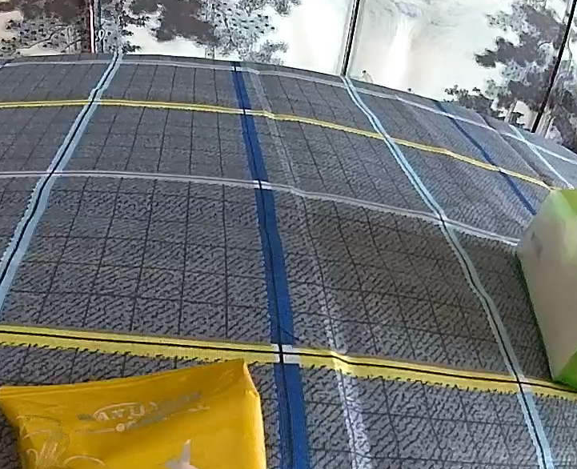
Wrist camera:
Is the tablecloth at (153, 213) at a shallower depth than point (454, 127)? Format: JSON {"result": true}
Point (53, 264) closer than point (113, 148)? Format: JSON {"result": true}
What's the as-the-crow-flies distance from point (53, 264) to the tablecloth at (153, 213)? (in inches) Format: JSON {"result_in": 2.1}
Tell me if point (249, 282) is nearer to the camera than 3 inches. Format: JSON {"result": false}
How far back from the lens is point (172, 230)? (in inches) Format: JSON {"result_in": 8.1}
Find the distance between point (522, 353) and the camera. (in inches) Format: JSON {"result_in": 7.8}
